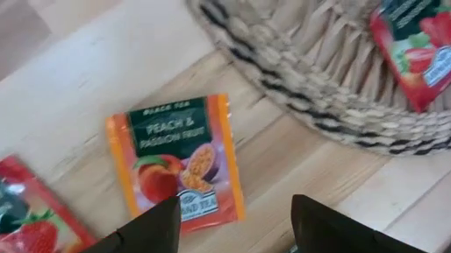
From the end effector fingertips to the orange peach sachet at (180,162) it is six centimetres.
